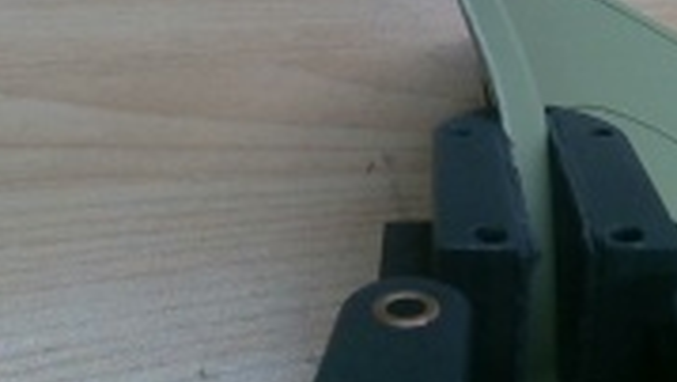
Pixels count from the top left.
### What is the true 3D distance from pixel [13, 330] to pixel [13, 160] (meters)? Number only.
0.033

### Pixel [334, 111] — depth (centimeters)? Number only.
17.8

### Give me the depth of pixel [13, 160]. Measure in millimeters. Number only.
159

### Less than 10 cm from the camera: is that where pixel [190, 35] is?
no

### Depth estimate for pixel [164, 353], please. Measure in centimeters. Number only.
14.7

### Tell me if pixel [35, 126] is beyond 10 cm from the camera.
yes

